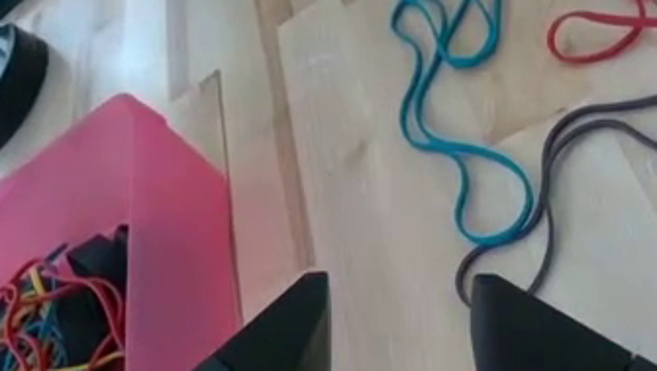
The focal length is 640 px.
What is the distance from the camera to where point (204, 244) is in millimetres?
294

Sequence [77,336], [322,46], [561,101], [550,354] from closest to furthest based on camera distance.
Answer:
[550,354], [561,101], [77,336], [322,46]

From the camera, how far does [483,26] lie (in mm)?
276

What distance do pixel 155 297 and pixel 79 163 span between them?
0.122 metres

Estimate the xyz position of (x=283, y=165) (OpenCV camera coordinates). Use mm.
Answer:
(-22, -10, 316)

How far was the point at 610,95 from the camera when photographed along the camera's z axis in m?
0.227

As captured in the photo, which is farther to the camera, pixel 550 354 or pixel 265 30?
pixel 265 30

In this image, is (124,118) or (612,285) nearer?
(612,285)

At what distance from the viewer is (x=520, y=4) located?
26.8 centimetres

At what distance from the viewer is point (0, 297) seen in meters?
0.346

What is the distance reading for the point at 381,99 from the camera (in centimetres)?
29.4

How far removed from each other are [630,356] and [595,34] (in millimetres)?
196

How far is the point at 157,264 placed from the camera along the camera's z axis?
255mm

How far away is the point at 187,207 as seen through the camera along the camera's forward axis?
29.3cm

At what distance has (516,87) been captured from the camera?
0.253 metres

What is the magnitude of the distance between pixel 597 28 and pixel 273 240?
165mm

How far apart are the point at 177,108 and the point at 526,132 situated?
227mm

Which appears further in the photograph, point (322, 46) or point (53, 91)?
point (53, 91)

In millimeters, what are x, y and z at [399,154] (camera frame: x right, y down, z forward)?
(31, -14, 275)

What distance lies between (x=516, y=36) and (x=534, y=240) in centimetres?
9.1

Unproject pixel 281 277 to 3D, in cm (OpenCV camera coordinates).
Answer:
(-2.1, 4.1, 28.5)

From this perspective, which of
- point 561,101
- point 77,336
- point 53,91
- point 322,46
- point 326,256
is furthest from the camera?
point 53,91

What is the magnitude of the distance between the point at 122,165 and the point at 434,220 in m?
0.175
